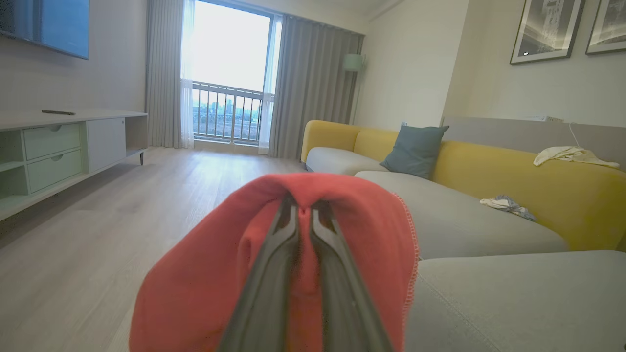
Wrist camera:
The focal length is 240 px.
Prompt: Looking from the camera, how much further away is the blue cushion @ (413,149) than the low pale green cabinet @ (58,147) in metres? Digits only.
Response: 0.76

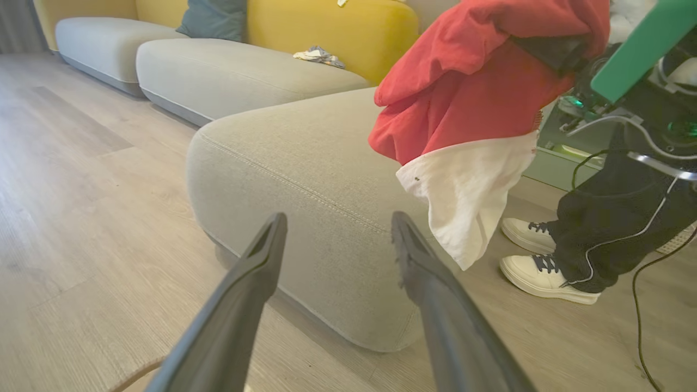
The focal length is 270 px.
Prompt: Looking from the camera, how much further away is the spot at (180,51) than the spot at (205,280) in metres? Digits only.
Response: 0.53

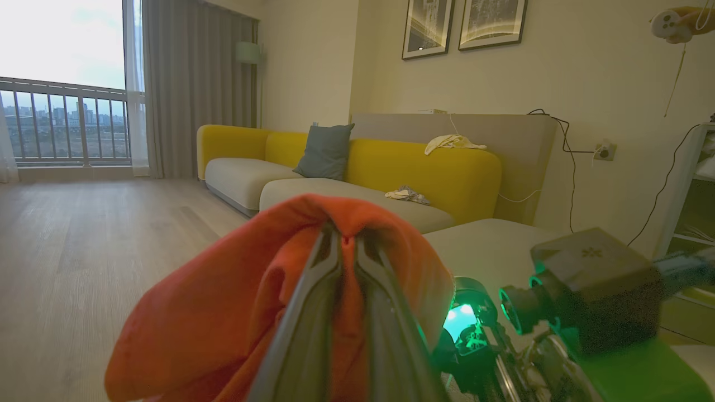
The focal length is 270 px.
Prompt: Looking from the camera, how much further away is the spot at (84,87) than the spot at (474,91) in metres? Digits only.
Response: 0.70

